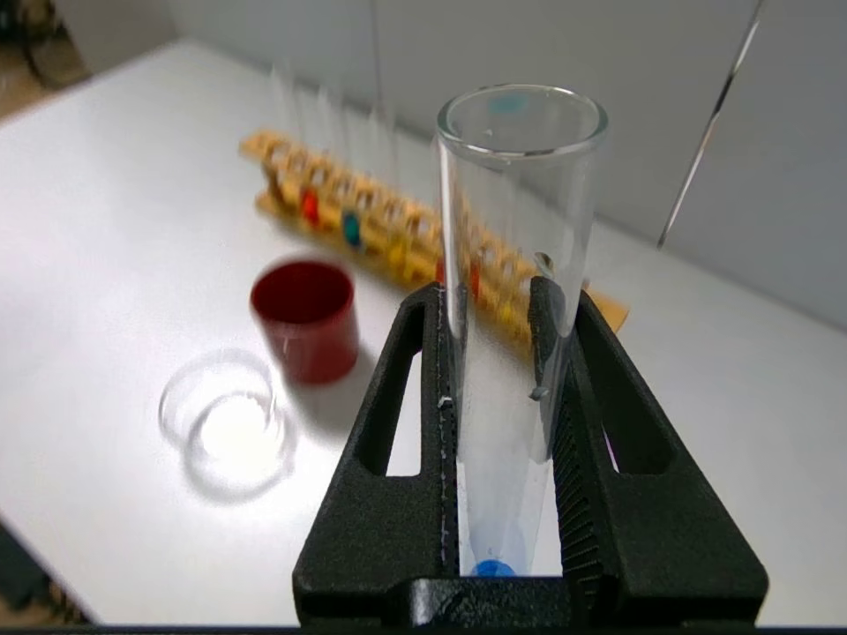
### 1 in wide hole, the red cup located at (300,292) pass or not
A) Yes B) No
B

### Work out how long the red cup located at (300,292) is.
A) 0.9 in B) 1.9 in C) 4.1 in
C

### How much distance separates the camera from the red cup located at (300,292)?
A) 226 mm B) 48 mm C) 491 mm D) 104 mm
C

